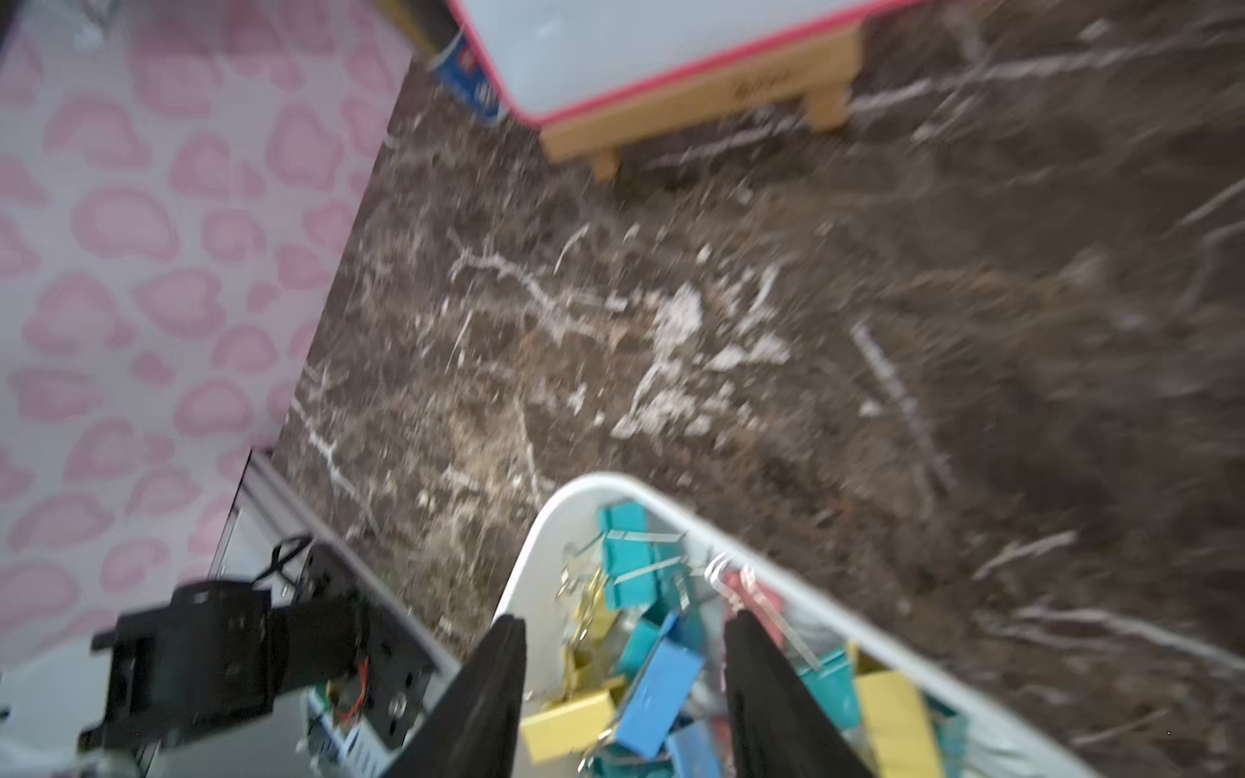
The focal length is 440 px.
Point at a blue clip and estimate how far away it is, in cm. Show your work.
Pixel: (654, 701)
Edge pixels: (633, 686), (679, 710)
Apparent size = √((679 - 633)² + (710 - 686)²) = 52 px
True size ≈ 2.2 cm
Depth = focal length × true size / apparent size = 440 × 2.2 / 52 = 18.6 cm
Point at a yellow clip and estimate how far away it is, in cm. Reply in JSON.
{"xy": [564, 730], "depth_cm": 20.9}
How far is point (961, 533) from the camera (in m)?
0.192
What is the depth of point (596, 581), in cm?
24.9
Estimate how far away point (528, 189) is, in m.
0.385
